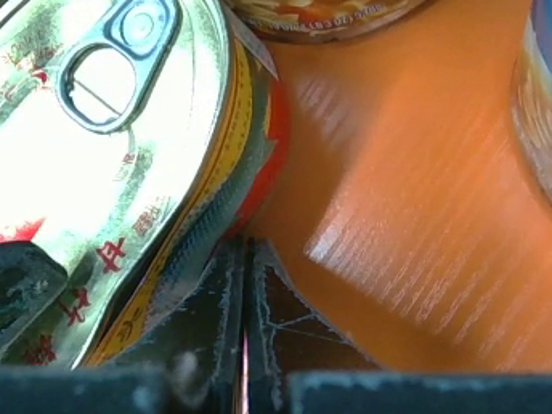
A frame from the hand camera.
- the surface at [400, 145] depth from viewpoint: 0.148 metres
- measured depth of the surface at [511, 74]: 0.143 metres
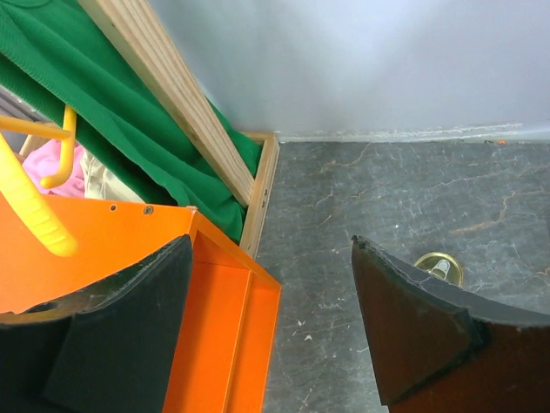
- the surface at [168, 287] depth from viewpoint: 0.117 metres
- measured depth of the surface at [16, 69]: 0.176 metres
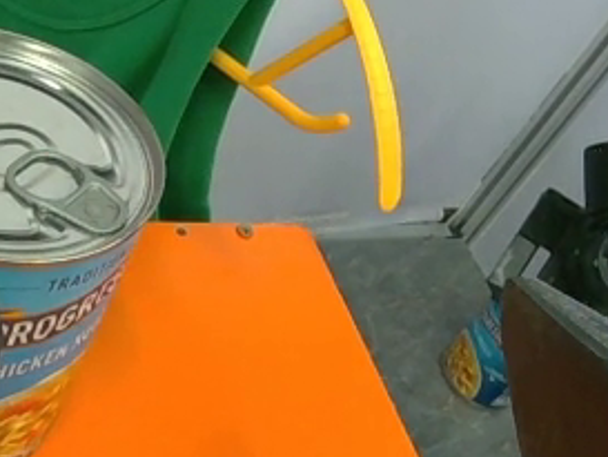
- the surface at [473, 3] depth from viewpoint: 0.813 metres
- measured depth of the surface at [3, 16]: 0.418 metres
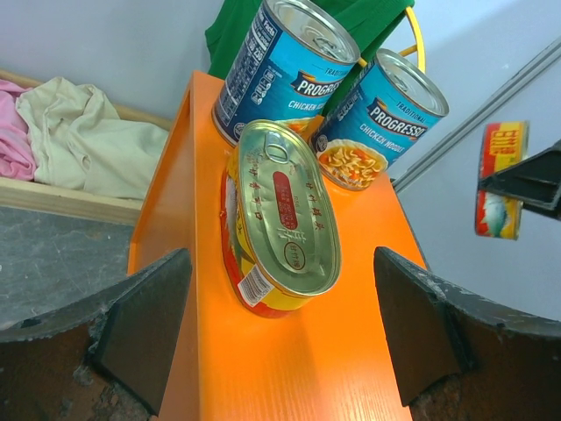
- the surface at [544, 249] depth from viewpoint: 0.766 metres
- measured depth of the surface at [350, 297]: 0.268 metres
